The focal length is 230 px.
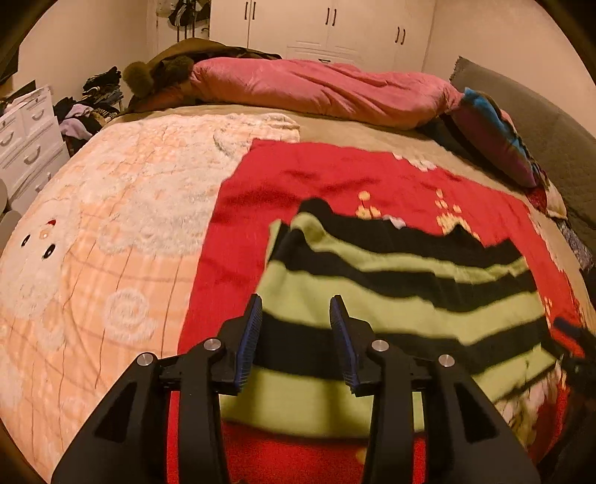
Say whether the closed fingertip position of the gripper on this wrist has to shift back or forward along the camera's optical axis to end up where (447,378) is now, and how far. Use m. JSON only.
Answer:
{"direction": "back", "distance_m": 0.076}

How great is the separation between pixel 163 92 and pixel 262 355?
89.8 centimetres

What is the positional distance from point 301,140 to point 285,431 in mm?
512

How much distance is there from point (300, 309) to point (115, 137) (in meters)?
0.704

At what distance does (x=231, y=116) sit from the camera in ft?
1.796

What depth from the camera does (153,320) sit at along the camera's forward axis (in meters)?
0.184

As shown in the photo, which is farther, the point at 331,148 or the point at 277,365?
the point at 331,148

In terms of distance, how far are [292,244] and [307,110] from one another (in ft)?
1.889

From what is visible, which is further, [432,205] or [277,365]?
[432,205]

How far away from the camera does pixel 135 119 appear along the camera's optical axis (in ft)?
1.849

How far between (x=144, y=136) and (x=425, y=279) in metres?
0.655

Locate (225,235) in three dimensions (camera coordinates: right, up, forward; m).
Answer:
(-0.080, 0.011, 0.251)

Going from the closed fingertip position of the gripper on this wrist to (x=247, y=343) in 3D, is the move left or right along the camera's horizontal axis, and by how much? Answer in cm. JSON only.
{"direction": "left", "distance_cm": 1.9}

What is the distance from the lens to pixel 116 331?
0.166 meters

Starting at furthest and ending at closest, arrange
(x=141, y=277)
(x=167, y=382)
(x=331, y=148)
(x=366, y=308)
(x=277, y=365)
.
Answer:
(x=331, y=148) → (x=141, y=277) → (x=366, y=308) → (x=277, y=365) → (x=167, y=382)

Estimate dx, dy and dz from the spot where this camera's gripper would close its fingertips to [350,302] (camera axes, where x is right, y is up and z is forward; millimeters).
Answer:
(43, -10, 41)

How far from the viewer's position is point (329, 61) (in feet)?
6.031

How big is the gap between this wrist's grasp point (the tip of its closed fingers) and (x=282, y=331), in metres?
0.039

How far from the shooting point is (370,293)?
186 mm

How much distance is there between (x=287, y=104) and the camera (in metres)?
0.601

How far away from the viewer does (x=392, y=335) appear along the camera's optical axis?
153 millimetres

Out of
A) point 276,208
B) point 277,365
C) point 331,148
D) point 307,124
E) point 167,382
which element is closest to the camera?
point 167,382

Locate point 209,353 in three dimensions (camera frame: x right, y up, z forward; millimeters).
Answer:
(-31, -39, 71)

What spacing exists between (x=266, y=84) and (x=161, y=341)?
2.348 feet

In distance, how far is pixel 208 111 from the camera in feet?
1.919

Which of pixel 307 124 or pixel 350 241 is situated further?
pixel 307 124

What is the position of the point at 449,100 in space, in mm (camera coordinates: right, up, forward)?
(593, 558, 599)
